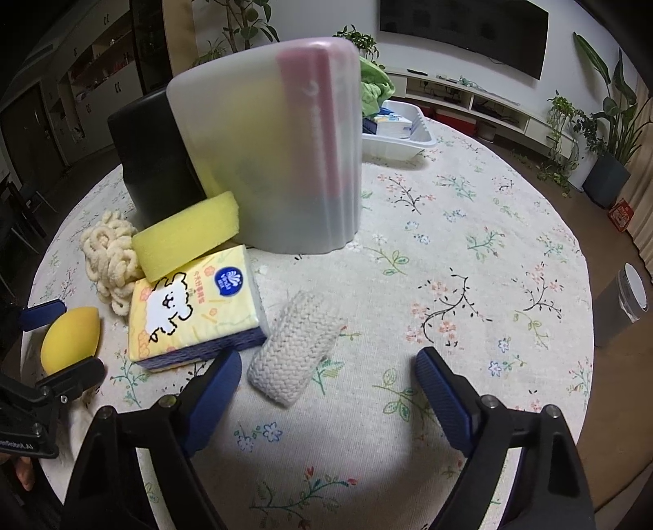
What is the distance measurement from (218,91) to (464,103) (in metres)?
2.01

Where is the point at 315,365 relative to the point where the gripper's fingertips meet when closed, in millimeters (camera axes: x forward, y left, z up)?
(-24, 6, 1)

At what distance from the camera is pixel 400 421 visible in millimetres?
99

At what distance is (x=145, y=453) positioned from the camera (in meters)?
0.08

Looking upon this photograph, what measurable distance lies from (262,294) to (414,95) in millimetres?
1914

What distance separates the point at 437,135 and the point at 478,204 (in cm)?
17.2

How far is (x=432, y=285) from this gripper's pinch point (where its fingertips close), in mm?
73

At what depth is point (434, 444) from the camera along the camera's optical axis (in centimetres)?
9.1

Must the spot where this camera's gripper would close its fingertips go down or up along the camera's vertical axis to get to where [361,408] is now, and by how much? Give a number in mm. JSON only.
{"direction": "down", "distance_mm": 21}

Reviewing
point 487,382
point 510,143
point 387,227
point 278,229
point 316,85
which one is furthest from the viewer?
point 510,143

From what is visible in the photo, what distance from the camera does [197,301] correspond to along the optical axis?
0.354 feet

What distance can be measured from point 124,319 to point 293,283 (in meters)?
0.12

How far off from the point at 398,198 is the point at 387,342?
0.411 feet

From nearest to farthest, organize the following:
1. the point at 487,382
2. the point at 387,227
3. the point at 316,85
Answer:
1. the point at 316,85
2. the point at 487,382
3. the point at 387,227

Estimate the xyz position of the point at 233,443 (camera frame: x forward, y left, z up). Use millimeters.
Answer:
(93, 44, -75)

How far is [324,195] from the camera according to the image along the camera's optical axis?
0.13 metres

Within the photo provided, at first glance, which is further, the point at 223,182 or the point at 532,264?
the point at 532,264

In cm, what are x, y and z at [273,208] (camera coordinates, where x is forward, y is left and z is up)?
(13.2, 3.0, 4.1)

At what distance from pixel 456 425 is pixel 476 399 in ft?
0.04

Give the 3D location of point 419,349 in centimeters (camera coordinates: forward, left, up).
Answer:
(12.0, -4.8, -3.4)

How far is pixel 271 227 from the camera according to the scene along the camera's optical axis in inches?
5.64

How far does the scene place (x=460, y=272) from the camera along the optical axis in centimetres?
14.8

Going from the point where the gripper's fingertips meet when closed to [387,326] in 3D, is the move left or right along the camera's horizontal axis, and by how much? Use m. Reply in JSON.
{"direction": "right", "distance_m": 0.030}

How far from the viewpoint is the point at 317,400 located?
107 millimetres

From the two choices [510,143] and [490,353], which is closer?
[490,353]

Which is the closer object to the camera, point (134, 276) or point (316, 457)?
point (316, 457)

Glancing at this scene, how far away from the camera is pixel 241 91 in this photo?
3.24 inches
